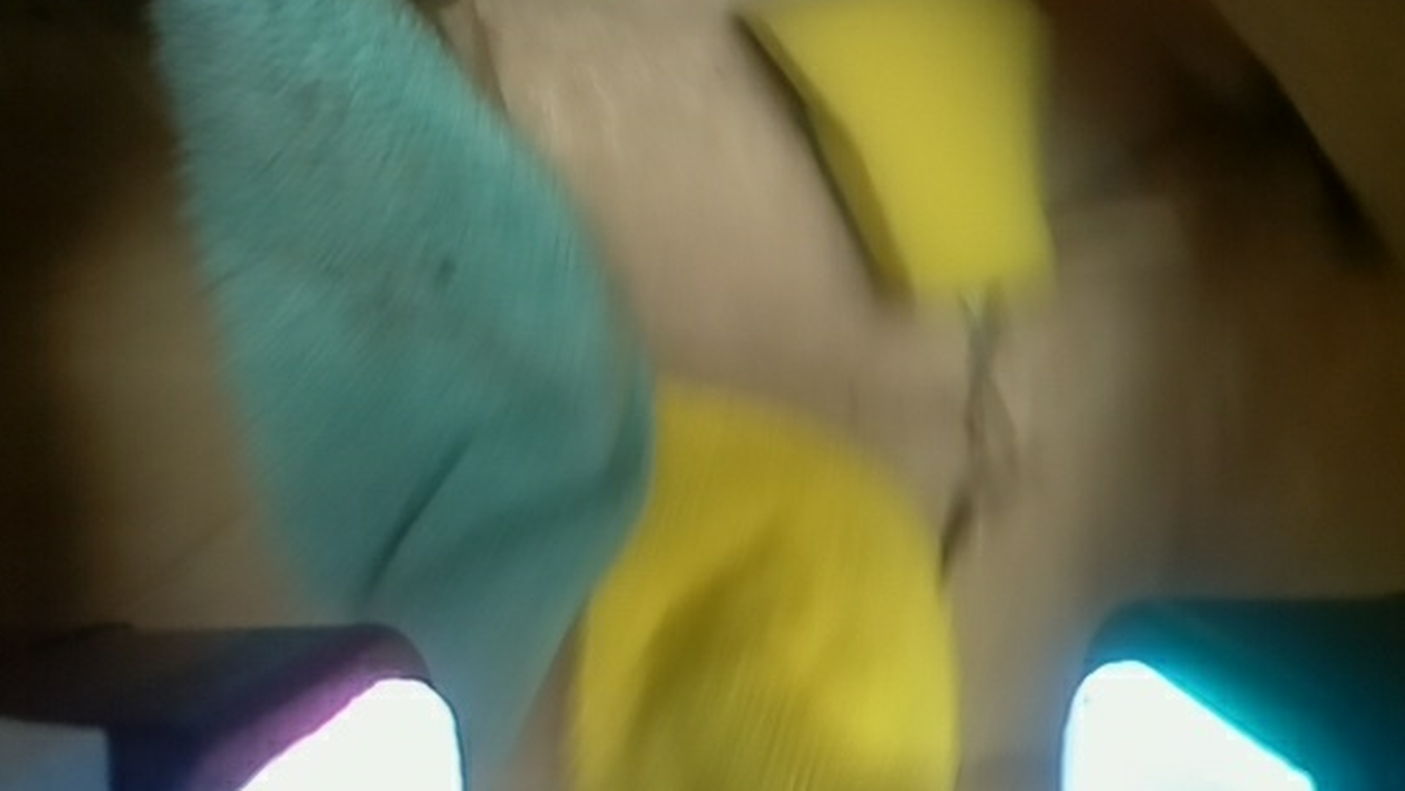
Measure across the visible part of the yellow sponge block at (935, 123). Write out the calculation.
Actual size: about 3.7 cm
Opposite edges: (834, 177), (1041, 68)
Size in pixels = sqrt((1041 - 834)^2 + (177 - 68)^2) = 234 px
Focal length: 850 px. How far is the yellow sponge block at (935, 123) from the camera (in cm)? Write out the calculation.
Distance from the camera = focal length * actual size / size in pixels = 850 * 3.7 / 234 = 13.4 cm
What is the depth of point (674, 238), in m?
0.150
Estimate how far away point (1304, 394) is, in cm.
15.7
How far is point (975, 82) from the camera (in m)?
0.128
